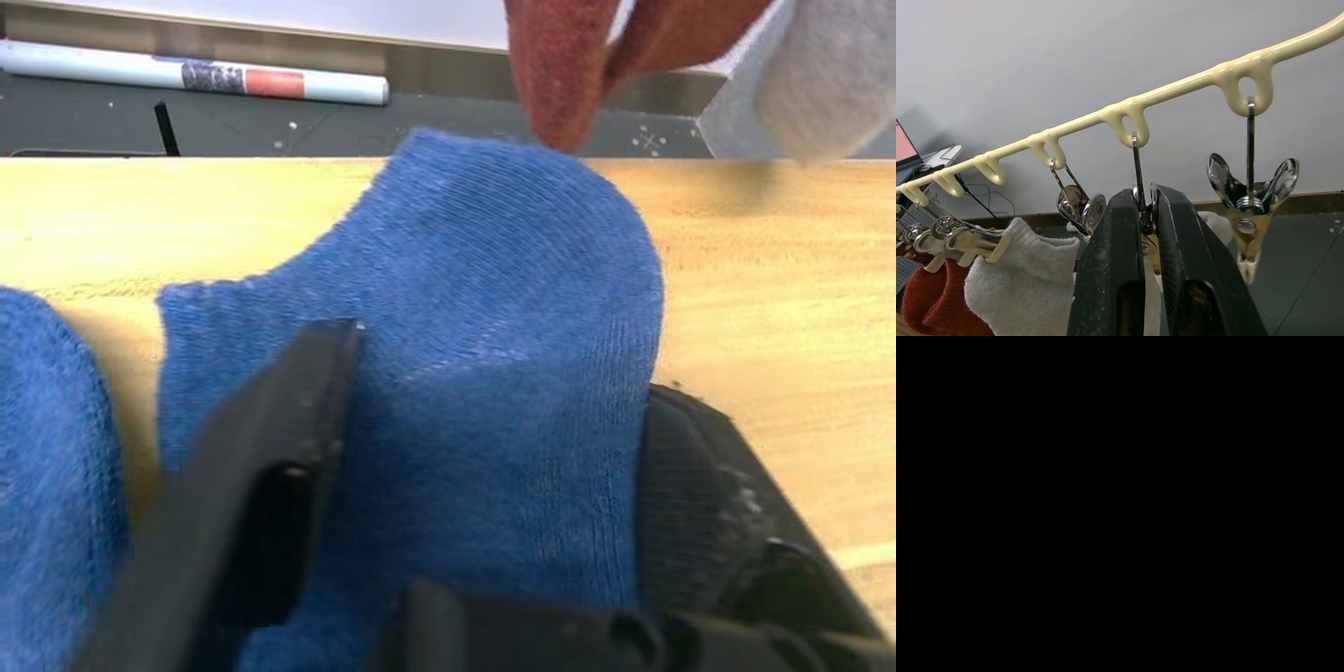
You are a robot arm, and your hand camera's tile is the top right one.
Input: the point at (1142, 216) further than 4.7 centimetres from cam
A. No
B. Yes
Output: B. Yes
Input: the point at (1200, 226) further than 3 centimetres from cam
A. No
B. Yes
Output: B. Yes
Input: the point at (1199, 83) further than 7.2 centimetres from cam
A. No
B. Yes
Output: B. Yes
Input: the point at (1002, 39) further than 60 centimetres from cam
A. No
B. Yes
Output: B. Yes
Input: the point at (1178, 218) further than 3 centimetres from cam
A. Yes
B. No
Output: A. Yes
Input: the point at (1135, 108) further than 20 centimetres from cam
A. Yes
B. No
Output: B. No
